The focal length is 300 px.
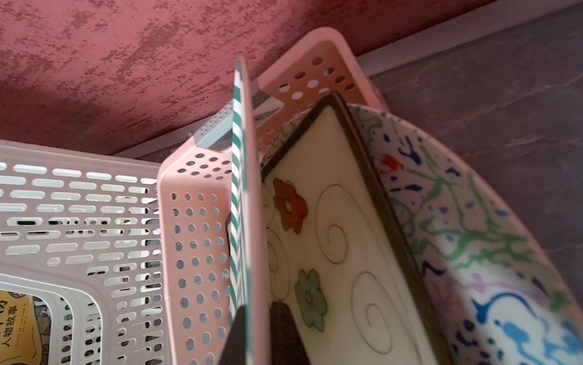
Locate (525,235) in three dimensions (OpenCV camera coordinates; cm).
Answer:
(7.3, 1.5, 10.6)

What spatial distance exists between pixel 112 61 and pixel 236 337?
10.84 inches

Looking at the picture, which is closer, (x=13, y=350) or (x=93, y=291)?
(x=93, y=291)

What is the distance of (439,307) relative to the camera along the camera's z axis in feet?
0.444

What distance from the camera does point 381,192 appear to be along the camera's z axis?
13.7 cm

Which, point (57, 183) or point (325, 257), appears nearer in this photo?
point (325, 257)

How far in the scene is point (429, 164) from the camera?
0.426 feet

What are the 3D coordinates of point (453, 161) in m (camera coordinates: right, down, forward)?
(0.060, -0.008, 0.120)

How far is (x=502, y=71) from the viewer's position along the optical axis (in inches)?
7.90

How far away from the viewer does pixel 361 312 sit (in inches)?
6.62

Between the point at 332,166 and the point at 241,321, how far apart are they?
100 mm

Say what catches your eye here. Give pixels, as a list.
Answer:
- plate (245, 191)

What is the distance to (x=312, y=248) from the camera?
200mm

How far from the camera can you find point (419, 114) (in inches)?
8.94

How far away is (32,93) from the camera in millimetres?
305

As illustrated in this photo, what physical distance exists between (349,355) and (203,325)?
14.1 cm

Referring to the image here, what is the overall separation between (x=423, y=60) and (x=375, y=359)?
0.644 ft
